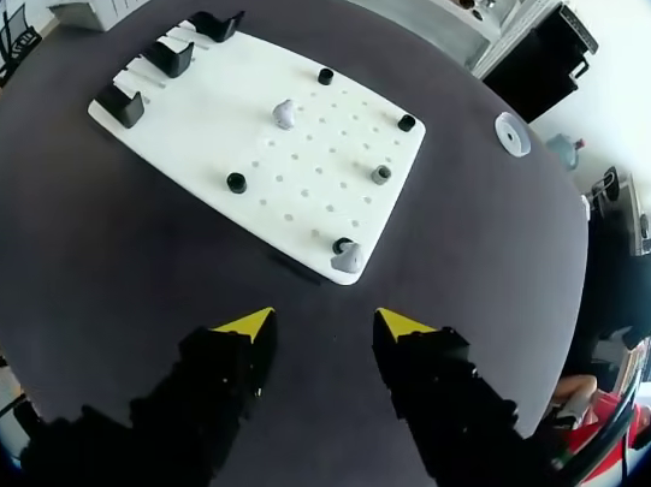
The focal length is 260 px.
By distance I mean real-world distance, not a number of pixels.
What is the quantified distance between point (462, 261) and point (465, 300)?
33 millimetres

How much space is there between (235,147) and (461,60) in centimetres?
167.2

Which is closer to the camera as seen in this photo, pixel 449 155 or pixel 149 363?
pixel 149 363

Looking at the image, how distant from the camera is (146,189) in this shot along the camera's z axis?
15.3 cm

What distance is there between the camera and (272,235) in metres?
0.164

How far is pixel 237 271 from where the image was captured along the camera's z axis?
0.524 ft

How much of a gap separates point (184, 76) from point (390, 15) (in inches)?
64.52

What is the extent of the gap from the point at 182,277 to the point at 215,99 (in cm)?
14.1

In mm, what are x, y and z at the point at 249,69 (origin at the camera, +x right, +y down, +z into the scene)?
(-69, -152, 179)

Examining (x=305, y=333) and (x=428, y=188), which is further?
(x=428, y=188)

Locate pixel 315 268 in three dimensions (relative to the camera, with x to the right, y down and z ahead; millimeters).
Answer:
(-6, 17, 167)

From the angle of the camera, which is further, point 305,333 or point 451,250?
point 451,250

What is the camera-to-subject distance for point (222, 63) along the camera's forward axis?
0.175 m

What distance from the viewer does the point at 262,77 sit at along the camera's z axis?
7.08 inches

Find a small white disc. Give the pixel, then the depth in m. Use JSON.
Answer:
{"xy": [513, 135], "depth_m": 0.243}

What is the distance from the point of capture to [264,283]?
0.532ft

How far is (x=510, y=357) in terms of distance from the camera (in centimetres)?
19.4

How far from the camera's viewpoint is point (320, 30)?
210mm
